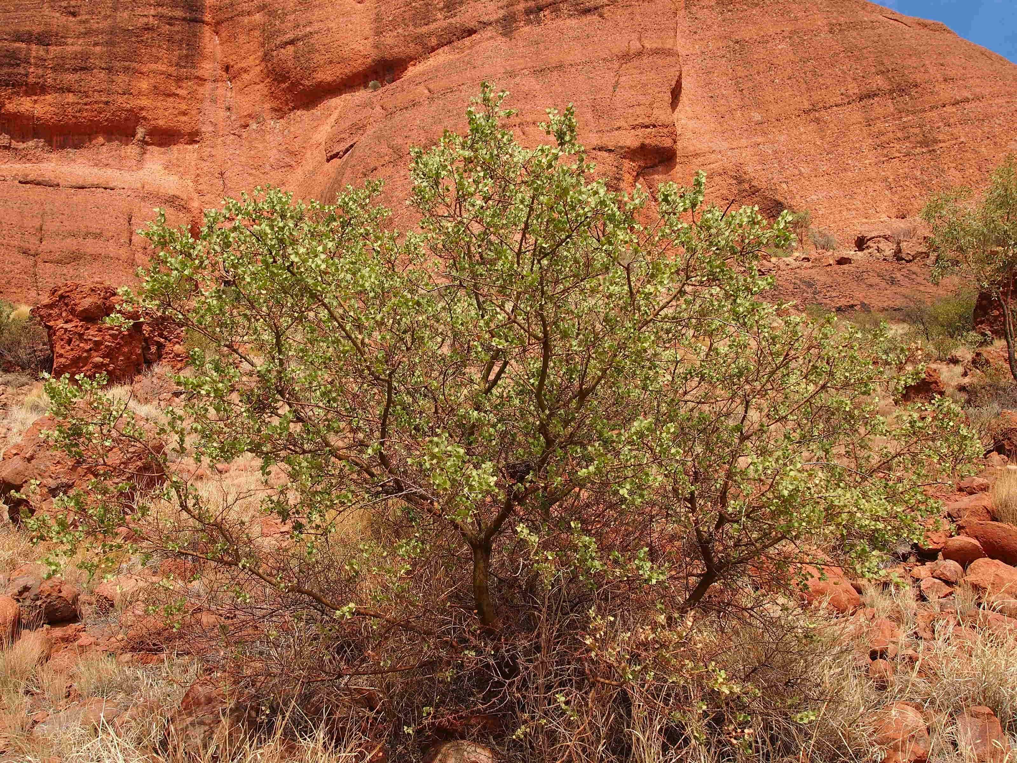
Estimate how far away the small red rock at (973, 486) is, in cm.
654.3
